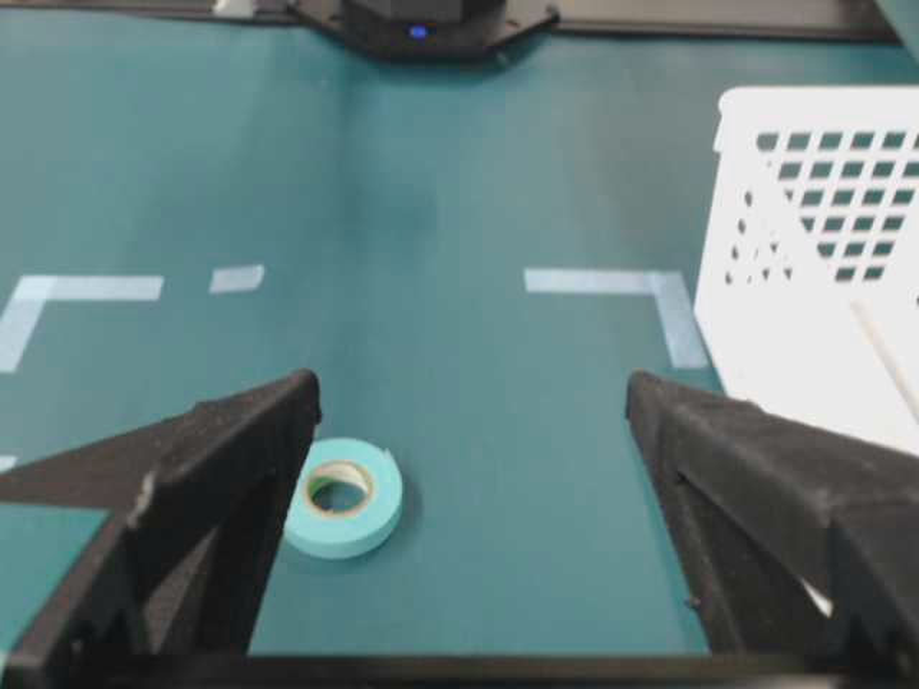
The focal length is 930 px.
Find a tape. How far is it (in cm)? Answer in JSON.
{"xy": [320, 531], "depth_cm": 37.2}
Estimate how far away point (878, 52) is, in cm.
72.6
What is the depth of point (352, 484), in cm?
40.3
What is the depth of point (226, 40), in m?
0.687
